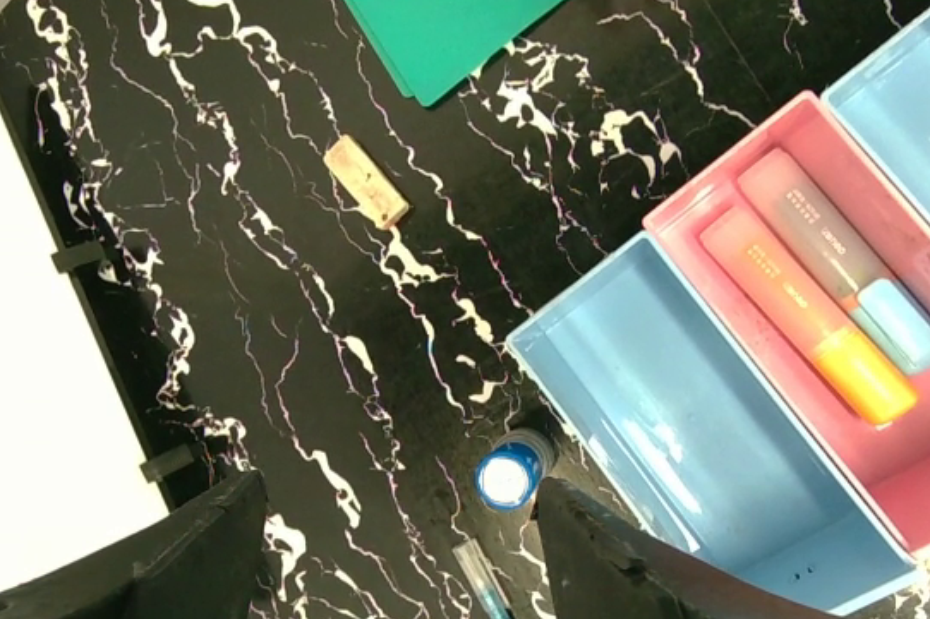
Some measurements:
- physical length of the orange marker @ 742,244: 12 cm
